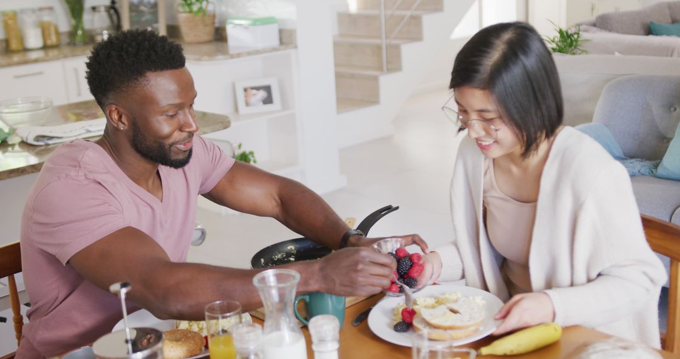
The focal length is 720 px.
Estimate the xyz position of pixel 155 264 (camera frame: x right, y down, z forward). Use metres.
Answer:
(-0.35, 0.16, 1.37)

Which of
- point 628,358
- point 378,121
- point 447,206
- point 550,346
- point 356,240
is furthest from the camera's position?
point 378,121

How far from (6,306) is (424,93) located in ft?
20.4

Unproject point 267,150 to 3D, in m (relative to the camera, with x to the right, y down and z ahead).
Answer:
(-0.49, -0.19, 4.91)

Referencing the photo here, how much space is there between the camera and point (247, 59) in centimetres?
460

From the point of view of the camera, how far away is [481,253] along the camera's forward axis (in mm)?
1694

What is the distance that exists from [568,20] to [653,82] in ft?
20.1

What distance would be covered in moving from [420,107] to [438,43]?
3.13 feet

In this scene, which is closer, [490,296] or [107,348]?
[107,348]

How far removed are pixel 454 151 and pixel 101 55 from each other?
427 centimetres

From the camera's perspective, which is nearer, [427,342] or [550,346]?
[427,342]

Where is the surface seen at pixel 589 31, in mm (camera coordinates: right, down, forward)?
(2405, -1426, 6992)

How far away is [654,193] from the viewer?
298 centimetres

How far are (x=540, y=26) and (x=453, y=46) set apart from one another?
1613 millimetres

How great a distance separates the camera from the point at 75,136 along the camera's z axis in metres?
2.52

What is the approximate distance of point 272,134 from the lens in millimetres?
4859

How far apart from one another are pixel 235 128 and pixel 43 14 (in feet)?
4.93

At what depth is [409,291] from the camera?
4.62 ft

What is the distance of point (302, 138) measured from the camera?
185 inches

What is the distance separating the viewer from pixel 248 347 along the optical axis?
1109 mm

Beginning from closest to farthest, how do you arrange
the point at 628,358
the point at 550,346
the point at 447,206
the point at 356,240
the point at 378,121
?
1. the point at 628,358
2. the point at 550,346
3. the point at 356,240
4. the point at 447,206
5. the point at 378,121

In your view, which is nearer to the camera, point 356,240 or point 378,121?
point 356,240

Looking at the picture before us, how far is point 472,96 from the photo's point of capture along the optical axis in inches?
59.4
